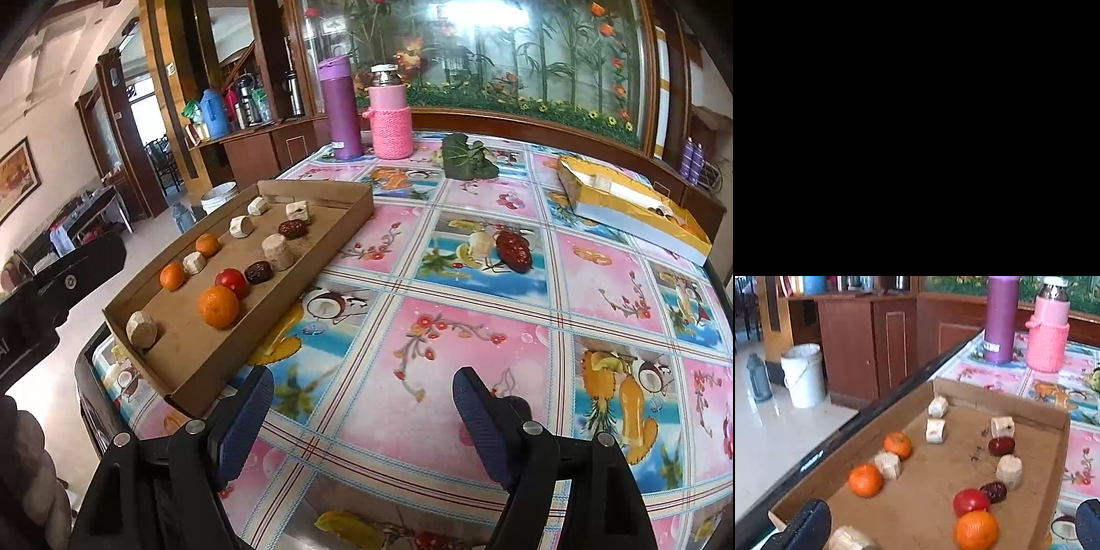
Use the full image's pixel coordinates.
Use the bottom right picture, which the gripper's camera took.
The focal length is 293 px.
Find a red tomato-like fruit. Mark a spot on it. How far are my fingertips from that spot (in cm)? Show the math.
Where the fingertips would meet: at (953, 491), depth ≈ 13.1 cm
Red tomato-like fruit: at (970, 500), depth ≈ 24.2 cm
Ahead = object depth − fingertip depth = 24.2 − 13.1 = 11.1 cm
Right of the fingertips ≈ 1.5 cm
Down from the fingertips ≈ 3.9 cm
Total distance = √(ahead² + right² + down²) = √(11.1² + 1.5² + 3.9²) = 11.9 cm
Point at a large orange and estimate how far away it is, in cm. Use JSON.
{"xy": [977, 531], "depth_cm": 21.1}
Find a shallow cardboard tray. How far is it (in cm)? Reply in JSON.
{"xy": [1043, 489], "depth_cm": 29.1}
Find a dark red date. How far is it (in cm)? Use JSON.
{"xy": [994, 492], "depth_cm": 26.6}
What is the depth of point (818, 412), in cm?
179.4
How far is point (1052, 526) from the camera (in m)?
0.253
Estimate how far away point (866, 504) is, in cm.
26.5
